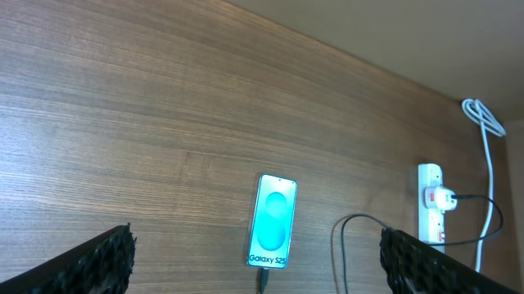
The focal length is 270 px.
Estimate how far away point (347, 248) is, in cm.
49.9
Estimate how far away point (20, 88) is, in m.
0.33
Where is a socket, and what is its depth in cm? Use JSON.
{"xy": [431, 235], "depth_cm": 57.2}
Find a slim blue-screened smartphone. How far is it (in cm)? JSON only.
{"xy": [268, 252], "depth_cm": 42.2}
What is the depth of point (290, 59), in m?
0.52
